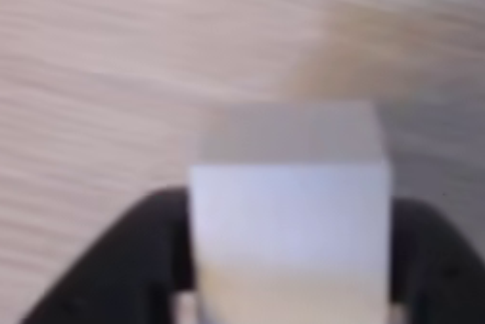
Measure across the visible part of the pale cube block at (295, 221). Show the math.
Actual size ≈ 2.7 cm
Edges: (190, 221), (390, 221)
Size in pixels = 390 - 190 = 200 px
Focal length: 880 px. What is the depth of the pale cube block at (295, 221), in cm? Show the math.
Depth = focal length · actual size / size in pixels = 880 · 2.7 / 200 = 11.9 cm
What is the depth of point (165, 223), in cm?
12.2
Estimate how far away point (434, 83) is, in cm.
18.7
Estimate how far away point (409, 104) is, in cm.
18.8
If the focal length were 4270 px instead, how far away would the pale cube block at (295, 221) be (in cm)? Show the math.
Depth = focal length · actual size / size in pixels = 4270 · 2.7 / 200 = 57.6 cm
